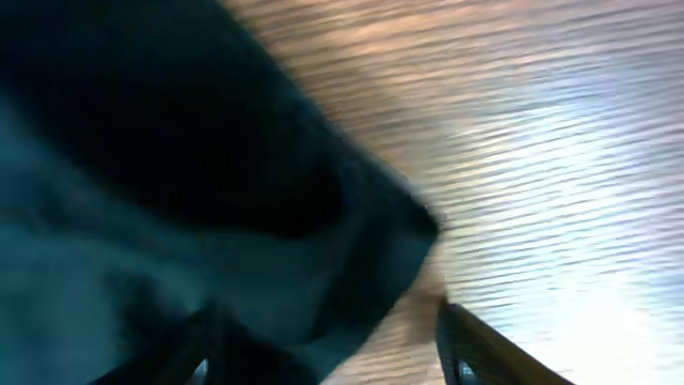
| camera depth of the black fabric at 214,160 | 9 cm. |
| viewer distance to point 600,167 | 9 cm. |
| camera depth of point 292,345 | 10 cm. |
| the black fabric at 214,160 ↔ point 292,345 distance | 6 cm. |
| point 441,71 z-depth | 9 cm. |
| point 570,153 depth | 9 cm. |
